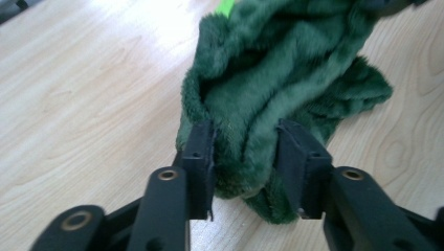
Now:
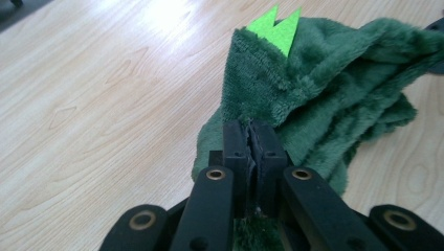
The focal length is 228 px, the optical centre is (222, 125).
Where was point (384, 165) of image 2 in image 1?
[363, 142]
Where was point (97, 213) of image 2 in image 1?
[87, 188]
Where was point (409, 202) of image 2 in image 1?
[386, 175]
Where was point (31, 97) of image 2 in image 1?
[29, 83]
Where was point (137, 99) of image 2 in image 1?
[129, 84]
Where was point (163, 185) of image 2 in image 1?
[151, 162]
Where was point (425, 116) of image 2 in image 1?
[404, 97]
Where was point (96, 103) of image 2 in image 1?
[90, 87]
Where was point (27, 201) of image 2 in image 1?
[21, 177]
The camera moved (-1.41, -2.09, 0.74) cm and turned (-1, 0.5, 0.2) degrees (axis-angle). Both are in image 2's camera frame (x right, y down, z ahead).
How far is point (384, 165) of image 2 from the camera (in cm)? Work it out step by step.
In image 1: (363, 142)
Lens distortion: small
Corrected for the turn = (363, 142) rotated by (1, -0.5, -0.2) degrees = (360, 137)
Parallax in y = 137 - 165 = -28 px
Pixels from centre = 137 - 125 = 12 px
Depth = (focal length × move down - pixels from centre × move ahead) / parallax = (228 × (-2.09) - 12 × 0.74) / (-28) = (-476.52 - 8.88) / (-28) = -485.4 / (-28) = 17.3 cm
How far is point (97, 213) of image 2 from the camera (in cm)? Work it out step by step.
In image 1: (87, 188)
Lens distortion: small
Corrected for the turn = (87, 188) rotated by (1, -0.5, -0.2) degrees = (85, 185)
Parallax in y = 185 - 213 = -28 px
Pixels from centre = 185 - 125 = 60 px
Depth = (focal length × move down - pixels from centre × move ahead) / parallax = (228 × (-2.09) - 60 × 0.74) / (-28) = (-476.52 - 44.4) / (-28) = -520.92 / (-28) = 18.6 cm
